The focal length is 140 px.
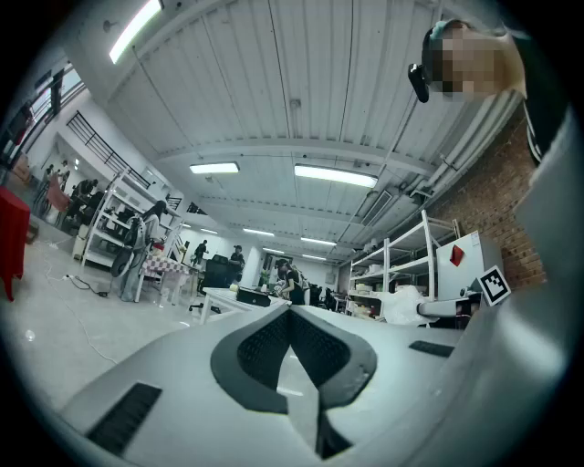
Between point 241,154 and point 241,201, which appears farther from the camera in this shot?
point 241,201

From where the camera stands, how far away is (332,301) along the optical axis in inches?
186.76

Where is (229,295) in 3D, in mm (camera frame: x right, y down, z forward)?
(-512, 511, 1010)

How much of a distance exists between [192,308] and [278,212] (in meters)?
3.115

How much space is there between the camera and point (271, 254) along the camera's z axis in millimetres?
5334

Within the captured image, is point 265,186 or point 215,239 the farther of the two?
point 215,239

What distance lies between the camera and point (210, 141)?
212.5cm

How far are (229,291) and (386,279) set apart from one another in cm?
233.2

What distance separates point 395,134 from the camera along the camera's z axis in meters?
1.378

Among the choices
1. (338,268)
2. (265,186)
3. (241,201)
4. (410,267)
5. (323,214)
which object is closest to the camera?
(410,267)

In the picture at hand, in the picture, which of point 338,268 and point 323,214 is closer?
point 323,214

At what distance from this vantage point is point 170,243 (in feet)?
10.392

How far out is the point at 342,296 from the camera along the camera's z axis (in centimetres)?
468.1

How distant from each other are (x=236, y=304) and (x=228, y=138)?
2571mm

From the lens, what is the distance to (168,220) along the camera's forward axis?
331.5cm

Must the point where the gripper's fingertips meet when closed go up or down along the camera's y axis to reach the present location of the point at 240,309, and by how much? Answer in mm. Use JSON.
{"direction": "down", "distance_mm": 463}

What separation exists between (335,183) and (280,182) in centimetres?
118.4

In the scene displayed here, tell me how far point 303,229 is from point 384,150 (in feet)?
12.087

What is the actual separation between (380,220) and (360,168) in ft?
4.583

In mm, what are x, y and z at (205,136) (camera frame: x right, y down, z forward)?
(-1611, -1793, 2009)

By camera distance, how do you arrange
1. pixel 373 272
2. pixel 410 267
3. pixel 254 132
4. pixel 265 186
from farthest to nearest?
pixel 265 186, pixel 373 272, pixel 254 132, pixel 410 267

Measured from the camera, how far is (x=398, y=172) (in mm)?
1915

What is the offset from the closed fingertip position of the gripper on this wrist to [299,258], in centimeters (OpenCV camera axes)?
(29.1, 101.5, 543.2)

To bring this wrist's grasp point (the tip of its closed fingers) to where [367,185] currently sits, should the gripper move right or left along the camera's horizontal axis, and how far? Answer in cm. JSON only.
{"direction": "right", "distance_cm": 114.7}

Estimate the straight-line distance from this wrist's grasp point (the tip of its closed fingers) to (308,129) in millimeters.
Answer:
2219

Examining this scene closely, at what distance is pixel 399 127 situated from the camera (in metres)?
1.257

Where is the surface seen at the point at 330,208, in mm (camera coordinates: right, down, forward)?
(987, -619, 3446)
